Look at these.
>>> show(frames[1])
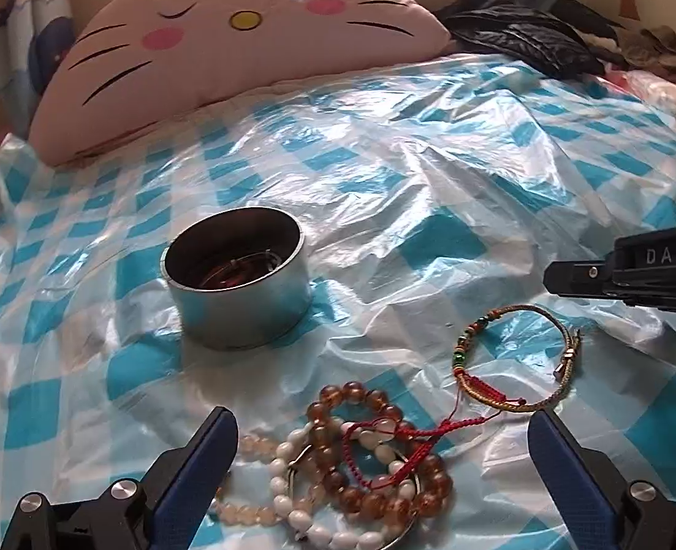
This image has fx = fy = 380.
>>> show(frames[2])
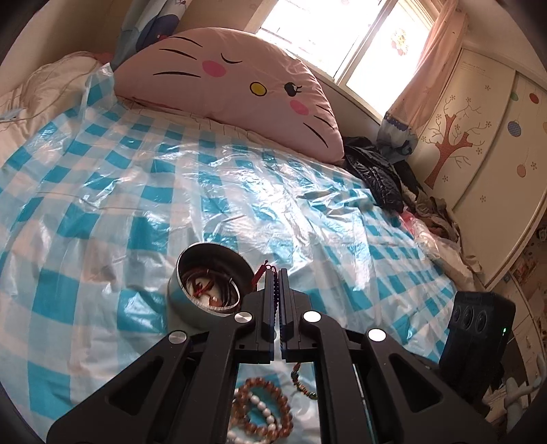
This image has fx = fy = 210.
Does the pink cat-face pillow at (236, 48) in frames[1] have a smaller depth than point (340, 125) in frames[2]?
yep
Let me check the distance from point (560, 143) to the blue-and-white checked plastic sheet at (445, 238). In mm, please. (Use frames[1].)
274 mm
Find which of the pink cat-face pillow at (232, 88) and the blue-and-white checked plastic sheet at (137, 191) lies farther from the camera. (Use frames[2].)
the pink cat-face pillow
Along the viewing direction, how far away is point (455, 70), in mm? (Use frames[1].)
734 mm
